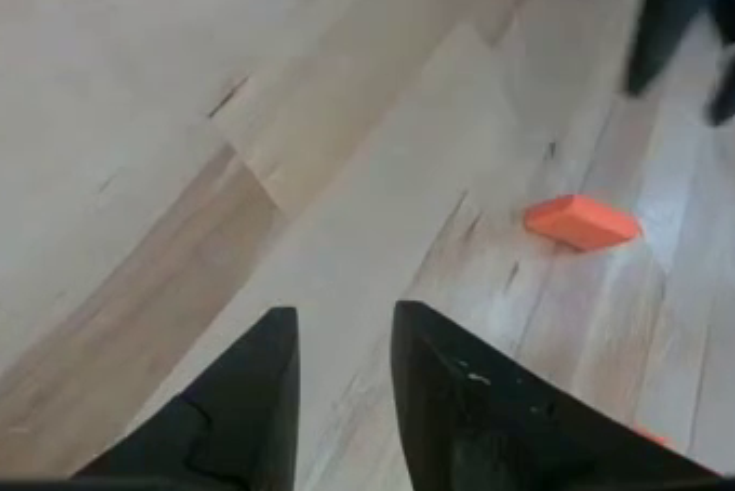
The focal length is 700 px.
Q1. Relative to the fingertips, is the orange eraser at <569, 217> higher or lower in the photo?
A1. higher

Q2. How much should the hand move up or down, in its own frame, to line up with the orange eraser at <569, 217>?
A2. 43mm down

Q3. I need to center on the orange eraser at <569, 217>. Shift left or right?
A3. right

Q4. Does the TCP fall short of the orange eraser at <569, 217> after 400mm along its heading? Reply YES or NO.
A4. NO

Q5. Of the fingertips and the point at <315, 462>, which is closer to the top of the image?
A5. the fingertips

